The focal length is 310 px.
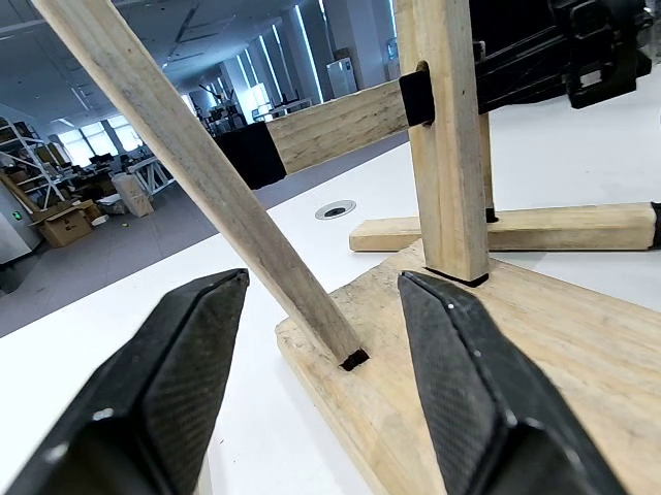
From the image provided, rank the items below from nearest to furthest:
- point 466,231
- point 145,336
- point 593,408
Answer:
point 145,336
point 593,408
point 466,231

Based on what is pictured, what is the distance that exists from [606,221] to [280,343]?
0.762ft

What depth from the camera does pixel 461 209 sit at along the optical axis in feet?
0.573

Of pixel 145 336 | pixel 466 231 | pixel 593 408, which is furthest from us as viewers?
pixel 466 231

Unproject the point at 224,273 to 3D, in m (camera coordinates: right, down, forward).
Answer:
(-0.030, 0.003, 0.089)

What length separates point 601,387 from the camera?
120 mm

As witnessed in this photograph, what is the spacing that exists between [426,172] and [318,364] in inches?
5.00

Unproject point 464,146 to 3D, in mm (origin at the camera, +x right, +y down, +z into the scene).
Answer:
(71, -62, 165)

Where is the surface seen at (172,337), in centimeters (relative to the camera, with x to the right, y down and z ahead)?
(-2.9, 1.4, 5.9)

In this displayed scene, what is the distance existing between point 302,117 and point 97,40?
0.081 m

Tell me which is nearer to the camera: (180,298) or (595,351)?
(180,298)

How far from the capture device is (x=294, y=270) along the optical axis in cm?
13.8

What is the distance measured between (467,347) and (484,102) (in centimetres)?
18.1

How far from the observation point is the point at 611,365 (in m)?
0.126

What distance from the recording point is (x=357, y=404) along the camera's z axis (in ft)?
0.453

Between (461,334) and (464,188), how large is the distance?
0.429 feet

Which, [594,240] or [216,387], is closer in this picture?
[216,387]

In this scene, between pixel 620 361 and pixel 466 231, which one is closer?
pixel 620 361

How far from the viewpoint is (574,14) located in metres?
0.151

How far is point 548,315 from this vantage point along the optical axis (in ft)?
0.504

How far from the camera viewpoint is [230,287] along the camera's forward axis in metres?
0.085

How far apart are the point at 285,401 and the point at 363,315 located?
0.072 meters

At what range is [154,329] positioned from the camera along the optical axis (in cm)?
6.2
